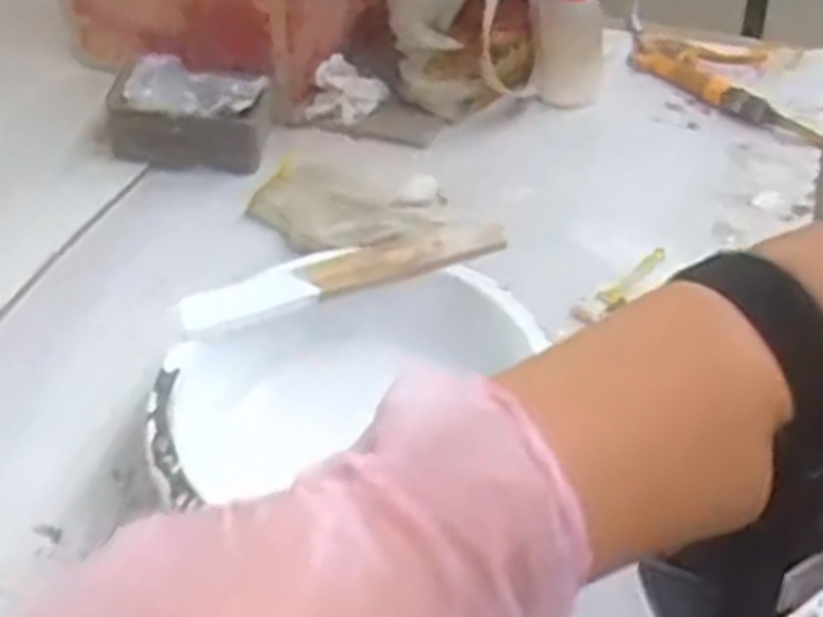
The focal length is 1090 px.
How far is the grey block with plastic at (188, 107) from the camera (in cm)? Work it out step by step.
Endpoints: (107, 115), (270, 115)
Real size ≈ 13.6 cm
Size in the image = 270 - 107 = 163 px
Distance = focal length · real size / size in the image = 1090 · 13.6 / 163 = 90.9 cm
